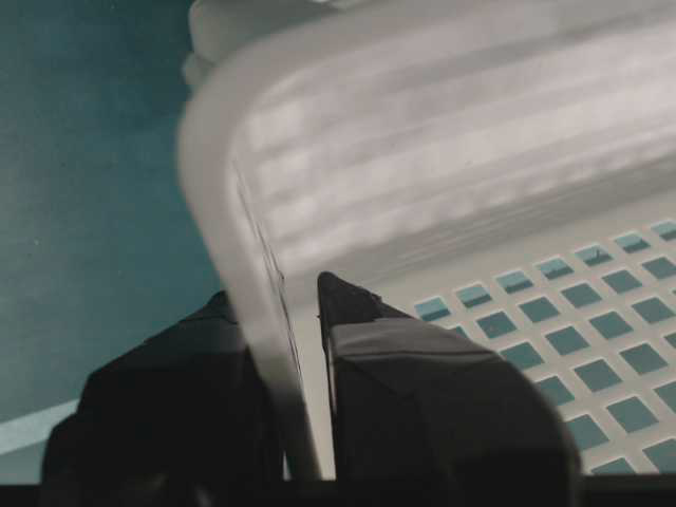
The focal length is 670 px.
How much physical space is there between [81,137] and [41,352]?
7.4 cm

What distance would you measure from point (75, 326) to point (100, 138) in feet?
0.211

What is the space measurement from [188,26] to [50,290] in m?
0.093

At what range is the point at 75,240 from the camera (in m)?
0.209

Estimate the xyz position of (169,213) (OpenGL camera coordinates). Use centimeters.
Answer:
(-5.0, 1.1, -21.5)

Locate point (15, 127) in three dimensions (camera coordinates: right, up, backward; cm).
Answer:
(-8.8, 3.5, -19.1)

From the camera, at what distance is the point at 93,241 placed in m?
0.211

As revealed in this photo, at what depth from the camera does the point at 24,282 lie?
0.688ft

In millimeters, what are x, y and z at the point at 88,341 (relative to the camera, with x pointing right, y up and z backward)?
(-80, -31, -225)

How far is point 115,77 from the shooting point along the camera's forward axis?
0.634 feet

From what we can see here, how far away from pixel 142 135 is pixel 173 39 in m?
0.030

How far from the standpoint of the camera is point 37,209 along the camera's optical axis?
0.202 meters

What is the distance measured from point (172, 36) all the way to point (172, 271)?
0.248 feet

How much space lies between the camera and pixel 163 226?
21.6 centimetres

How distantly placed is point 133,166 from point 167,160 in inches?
0.41

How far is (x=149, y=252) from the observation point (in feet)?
0.716

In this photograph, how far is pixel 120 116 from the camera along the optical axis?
19.8 centimetres

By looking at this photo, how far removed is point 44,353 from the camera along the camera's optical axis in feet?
0.727
